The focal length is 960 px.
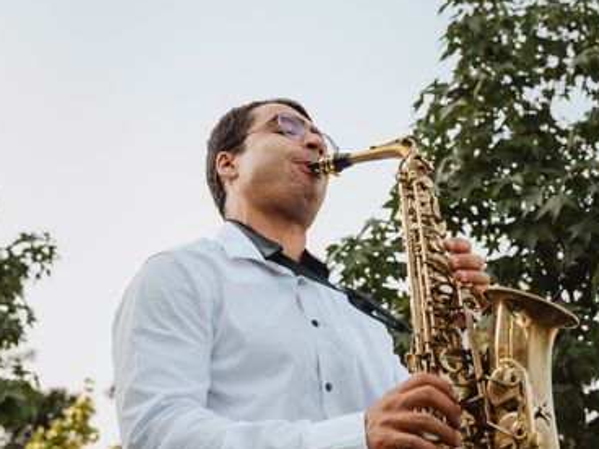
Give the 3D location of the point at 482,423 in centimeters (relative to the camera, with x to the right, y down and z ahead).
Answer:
(49, 53, 252)

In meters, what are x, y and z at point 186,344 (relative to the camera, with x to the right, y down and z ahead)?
(-0.28, 0.30, 2.41)

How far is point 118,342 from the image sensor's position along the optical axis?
8.19ft

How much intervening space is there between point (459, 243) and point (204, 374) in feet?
3.25

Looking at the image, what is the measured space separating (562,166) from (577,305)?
1.00 meters

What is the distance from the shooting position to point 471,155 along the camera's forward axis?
6820 millimetres

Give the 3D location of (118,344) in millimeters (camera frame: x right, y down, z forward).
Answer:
(-463, 307, 2490)

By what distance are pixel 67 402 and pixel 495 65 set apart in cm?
3729

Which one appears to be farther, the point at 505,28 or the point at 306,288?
the point at 505,28

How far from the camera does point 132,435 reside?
2.23 meters

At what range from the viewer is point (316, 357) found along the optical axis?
103 inches

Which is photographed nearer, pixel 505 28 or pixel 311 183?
pixel 311 183

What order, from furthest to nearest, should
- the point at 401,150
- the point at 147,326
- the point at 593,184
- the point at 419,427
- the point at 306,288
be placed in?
the point at 593,184 > the point at 401,150 > the point at 306,288 > the point at 147,326 > the point at 419,427

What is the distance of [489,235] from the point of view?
272 inches

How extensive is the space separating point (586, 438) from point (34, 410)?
5609 mm

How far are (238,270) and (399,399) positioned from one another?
86 cm

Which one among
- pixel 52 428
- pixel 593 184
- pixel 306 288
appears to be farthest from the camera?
pixel 52 428

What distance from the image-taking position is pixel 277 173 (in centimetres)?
311

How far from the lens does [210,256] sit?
2722mm

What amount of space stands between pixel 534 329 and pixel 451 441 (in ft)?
3.19

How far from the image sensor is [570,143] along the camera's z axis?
6890mm

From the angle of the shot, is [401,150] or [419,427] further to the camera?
[401,150]

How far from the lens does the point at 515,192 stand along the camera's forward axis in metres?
6.58
